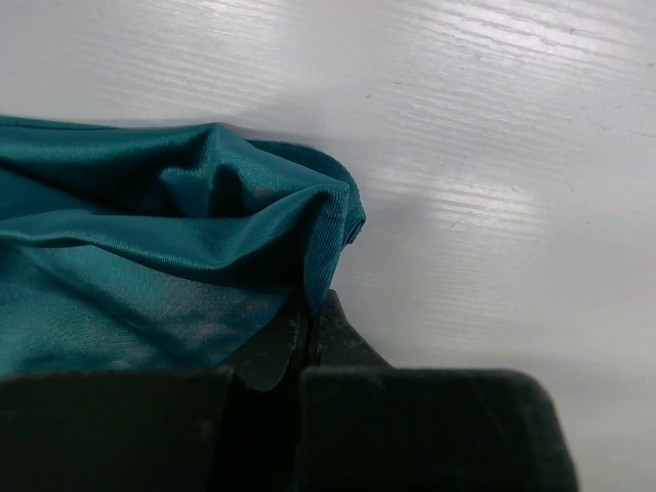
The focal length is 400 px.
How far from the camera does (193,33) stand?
14.4 centimetres

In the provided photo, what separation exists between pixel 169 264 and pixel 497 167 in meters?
0.142

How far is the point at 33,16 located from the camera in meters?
0.140

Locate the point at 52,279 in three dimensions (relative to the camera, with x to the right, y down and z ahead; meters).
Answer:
(-0.123, 0.012, 0.175)

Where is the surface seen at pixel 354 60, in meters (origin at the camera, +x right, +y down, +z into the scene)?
(0.009, -0.072, 0.150)

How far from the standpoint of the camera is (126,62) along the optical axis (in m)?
0.148

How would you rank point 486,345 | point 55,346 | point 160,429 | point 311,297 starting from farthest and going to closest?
1. point 486,345
2. point 55,346
3. point 311,297
4. point 160,429

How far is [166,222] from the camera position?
0.160 meters

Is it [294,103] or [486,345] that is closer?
[294,103]

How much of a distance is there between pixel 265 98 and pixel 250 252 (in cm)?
6.0

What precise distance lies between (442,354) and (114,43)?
0.693 feet

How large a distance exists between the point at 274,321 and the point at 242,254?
5.0cm

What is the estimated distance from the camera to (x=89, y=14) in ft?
0.460

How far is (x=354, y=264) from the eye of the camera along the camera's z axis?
195mm

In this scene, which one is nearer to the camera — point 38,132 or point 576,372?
point 38,132

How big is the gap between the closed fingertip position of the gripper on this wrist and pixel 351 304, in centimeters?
6.1

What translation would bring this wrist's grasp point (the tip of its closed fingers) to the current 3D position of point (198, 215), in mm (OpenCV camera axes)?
(-50, -31, 18)

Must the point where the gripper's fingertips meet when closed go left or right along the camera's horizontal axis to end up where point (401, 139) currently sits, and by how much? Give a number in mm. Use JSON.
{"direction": "right", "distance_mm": 35}

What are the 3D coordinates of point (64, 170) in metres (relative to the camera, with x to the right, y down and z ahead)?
(-0.105, -0.032, 0.156)

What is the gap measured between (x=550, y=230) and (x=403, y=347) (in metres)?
0.097

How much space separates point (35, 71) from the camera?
149mm

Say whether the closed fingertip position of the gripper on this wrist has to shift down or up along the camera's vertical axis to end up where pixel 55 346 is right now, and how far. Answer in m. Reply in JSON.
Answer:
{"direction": "down", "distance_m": 0.028}

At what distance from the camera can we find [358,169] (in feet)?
0.561

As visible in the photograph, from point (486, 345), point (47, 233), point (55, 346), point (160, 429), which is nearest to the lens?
point (160, 429)

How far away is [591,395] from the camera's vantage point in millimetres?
246

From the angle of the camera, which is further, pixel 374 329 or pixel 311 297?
pixel 374 329

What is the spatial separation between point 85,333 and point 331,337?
146 mm
